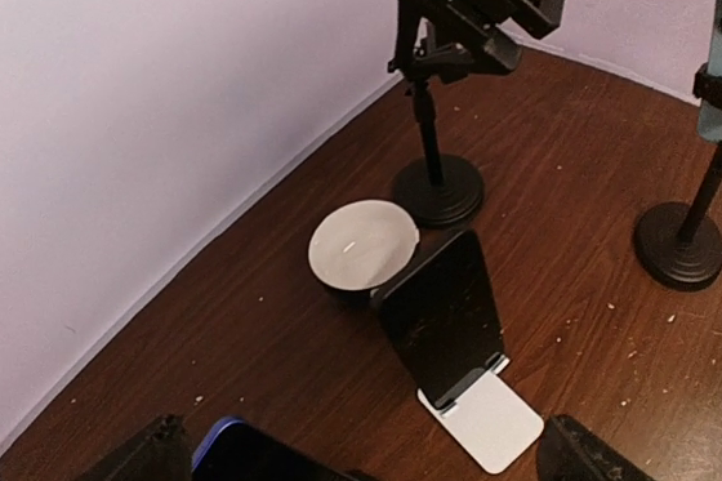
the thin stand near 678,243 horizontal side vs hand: right
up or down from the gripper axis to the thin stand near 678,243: down
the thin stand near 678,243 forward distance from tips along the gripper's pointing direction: 0.276 m
